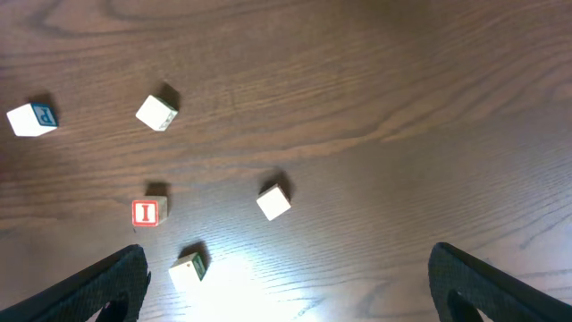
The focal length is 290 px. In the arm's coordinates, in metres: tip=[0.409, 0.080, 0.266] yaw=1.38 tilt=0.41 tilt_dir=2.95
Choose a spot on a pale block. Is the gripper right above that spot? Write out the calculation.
Pale block: at (273, 201)
Spot straight below the gripper: (284, 183)
Error right in the image ≈ -0.014 m
Error up in the image ≈ -0.019 m
Image right, in the arm's axes = (cos(yaw), sin(yaw)) = (cos(1.38), sin(1.38)) = (0.190, 0.982)
Image up, in the arm's axes = (-sin(yaw), cos(yaw)) = (-0.982, 0.190)
Move = error right × image right + error up × image up = -0.014 × (0.190, 0.982) + (-0.019) × (-0.982, 0.190) = (0.016, -0.017) m
Goal = tip + move = (0.409, 0.080) + (0.016, -0.017) = (0.425, 0.063) m
Length of the move = √(0.016² + (-0.017)²) = 0.023 m
Lined up (within 0.02 m)? 0.023 ≥ 0.02, so no
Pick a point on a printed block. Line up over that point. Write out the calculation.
Printed block: at (149, 210)
Spot straight below the gripper: (284, 183)
Error right in the image ≈ -0.159 m
Error up in the image ≈ -0.031 m
Image right, in the arm's axes = (cos(yaw), sin(yaw)) = (cos(1.38), sin(1.38)) = (0.190, 0.982)
Image up, in the arm's axes = (-sin(yaw), cos(yaw)) = (-0.982, 0.190)
Move = error right × image right + error up × image up = -0.159 × (0.190, 0.982) + (-0.031) × (-0.982, 0.190) = (0.000, -0.162) m
Goal = tip + move = (0.409, 0.080) + (0.000, -0.162) = (0.409, -0.082) m
Length of the move = √(0.000² + (-0.162)²) = 0.162 m
Lined up already (within 0.02 m)? 0.162 ≥ 0.02, so no
